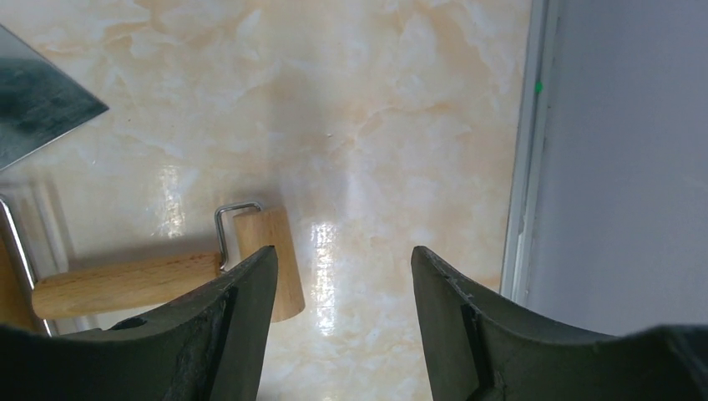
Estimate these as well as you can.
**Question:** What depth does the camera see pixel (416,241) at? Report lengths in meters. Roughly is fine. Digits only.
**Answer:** 0.25

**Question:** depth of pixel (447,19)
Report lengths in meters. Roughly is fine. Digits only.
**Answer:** 0.22

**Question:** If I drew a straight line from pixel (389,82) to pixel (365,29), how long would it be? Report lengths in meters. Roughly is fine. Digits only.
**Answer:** 0.03

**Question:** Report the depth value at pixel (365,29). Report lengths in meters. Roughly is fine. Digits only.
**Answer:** 0.21

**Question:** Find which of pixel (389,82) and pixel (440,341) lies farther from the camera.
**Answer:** pixel (389,82)

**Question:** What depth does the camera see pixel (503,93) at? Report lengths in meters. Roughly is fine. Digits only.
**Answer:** 0.24

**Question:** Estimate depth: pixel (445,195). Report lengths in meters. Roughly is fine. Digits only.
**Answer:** 0.25

